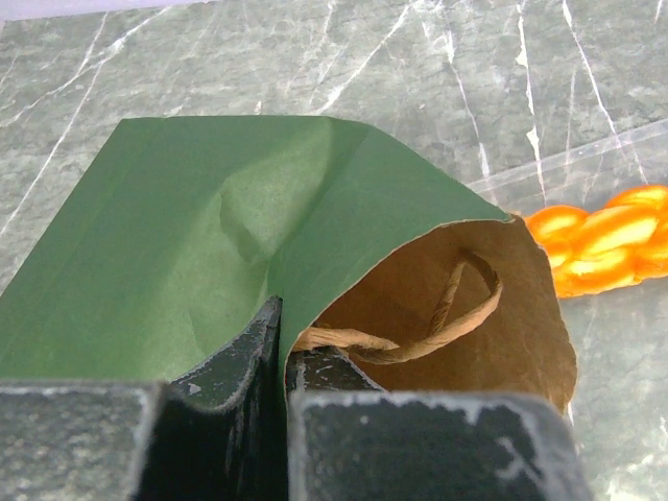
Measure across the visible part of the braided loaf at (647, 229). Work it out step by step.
Real size ≈ 5.9 cm
Opposite edges: (637, 188), (659, 276)
Size in the image = √((659 − 637)² + (276 − 188)²) = 91 px
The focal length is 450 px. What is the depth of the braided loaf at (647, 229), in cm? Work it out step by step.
Distance from the camera = focal length × real size / size in the image = 450 × 5.9 / 91 = 29.2 cm
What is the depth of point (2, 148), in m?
0.419
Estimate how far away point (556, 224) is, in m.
0.294
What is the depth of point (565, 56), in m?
0.363
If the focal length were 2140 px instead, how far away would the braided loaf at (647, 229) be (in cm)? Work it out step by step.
Distance from the camera = focal length × real size / size in the image = 2140 × 5.9 / 91 = 138.7 cm
